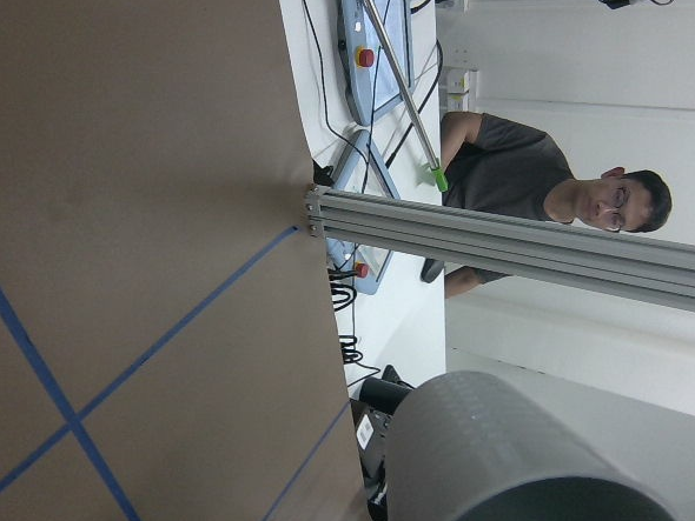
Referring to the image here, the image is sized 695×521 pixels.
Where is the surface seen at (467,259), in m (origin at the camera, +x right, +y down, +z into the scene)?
(0.141, -0.001, 0.643)

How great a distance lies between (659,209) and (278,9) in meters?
1.361

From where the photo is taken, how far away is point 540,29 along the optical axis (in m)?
2.248

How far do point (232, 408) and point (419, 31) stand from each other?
878 mm

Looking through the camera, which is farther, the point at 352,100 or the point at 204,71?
the point at 352,100

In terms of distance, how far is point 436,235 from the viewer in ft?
2.110

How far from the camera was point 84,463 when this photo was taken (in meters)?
0.501

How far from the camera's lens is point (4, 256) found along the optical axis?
1.324 ft

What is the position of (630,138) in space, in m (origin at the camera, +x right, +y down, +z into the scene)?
(1.214, -0.526, 2.328)

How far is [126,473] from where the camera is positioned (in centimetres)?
54.7

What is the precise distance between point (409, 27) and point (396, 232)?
564mm

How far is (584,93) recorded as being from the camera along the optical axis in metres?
2.311

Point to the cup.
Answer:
(511, 461)

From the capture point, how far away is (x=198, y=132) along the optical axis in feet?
1.784

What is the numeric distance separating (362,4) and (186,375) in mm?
644

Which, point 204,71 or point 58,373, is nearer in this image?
point 58,373

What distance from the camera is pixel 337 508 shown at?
1.029 metres

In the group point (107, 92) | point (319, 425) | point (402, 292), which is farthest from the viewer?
point (402, 292)
